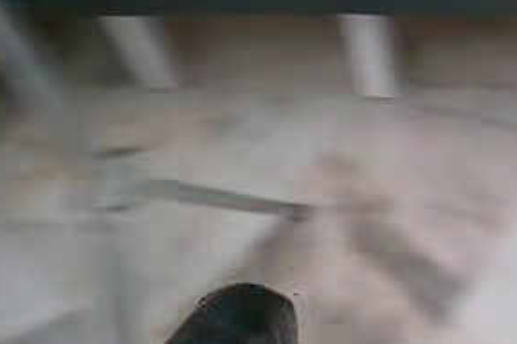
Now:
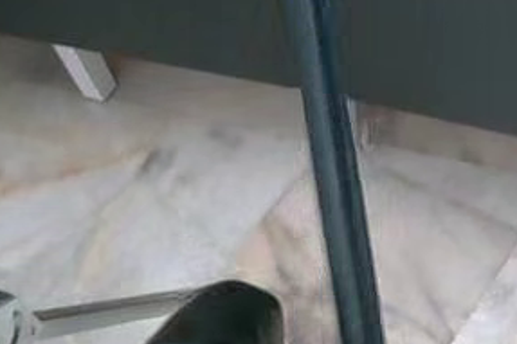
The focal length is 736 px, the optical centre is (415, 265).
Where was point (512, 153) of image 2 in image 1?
out of view
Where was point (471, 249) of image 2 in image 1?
[508, 153]
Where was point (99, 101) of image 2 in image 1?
[168, 91]
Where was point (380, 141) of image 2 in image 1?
[415, 86]
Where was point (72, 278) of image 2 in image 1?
[162, 224]
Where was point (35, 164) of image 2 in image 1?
[118, 146]
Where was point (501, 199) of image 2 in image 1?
out of view
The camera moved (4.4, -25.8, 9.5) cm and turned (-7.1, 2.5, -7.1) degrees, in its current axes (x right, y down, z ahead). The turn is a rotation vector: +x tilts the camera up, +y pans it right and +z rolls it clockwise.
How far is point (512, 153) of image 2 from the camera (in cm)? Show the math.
Same point in image 1: out of view, so can't triangulate
Depth ≈ 101.9 cm
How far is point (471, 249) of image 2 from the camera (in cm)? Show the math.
Same point in image 1: (508, 153)
Lens distortion: small
With the camera's turn undone = (508, 153) rotated by (7.1, -2.5, 7.1) degrees = (497, 69)
Disparity in y = 69 - 249 = -180 px
Pixels from centre = 69 - 265 = -196 px
Depth = (focal length × move down - pixels from centre × move ahead) / disparity = (736 × (-25.8) - (-196) × 9.5) / (-180) = (-18988.8 - (-1862)) / (-180) = -17126.8 / (-180) = 95.1 cm
